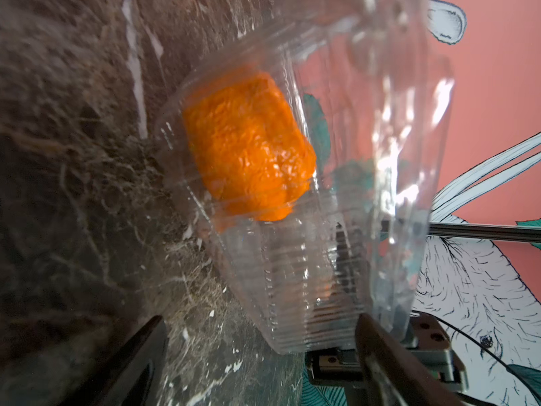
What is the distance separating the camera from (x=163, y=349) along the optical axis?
91 millimetres

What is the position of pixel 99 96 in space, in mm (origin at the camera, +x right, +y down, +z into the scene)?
(-60, -35, 76)

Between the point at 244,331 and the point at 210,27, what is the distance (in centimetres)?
23.1

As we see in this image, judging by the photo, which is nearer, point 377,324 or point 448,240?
point 377,324

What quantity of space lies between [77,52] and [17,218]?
0.051 m

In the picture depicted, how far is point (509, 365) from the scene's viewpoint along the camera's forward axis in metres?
0.635

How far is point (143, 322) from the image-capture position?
99 mm

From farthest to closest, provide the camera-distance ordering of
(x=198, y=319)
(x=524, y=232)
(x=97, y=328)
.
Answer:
(x=524, y=232) → (x=198, y=319) → (x=97, y=328)

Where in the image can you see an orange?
[245, 148]

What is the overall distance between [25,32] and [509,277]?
1075mm

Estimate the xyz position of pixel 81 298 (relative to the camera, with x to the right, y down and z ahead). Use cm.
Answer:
(-6.3, 3.0, 7.3)

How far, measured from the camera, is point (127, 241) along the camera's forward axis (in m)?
0.090

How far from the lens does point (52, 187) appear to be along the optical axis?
6.4 cm

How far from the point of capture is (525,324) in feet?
2.206

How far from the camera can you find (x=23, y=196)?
0.189 feet

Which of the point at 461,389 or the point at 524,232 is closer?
the point at 461,389

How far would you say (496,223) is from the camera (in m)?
0.791

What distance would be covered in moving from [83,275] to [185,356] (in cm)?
8.2
